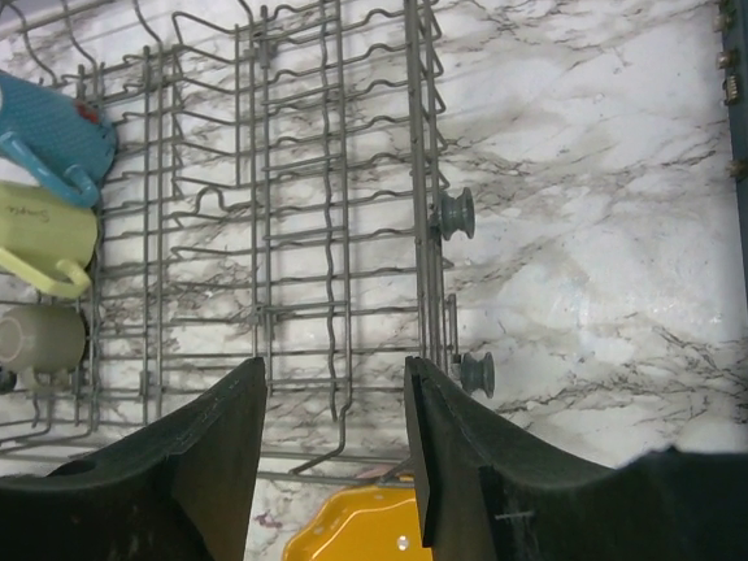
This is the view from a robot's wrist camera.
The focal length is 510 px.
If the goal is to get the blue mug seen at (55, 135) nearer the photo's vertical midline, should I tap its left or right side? left
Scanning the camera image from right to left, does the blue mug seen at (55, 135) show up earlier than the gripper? no
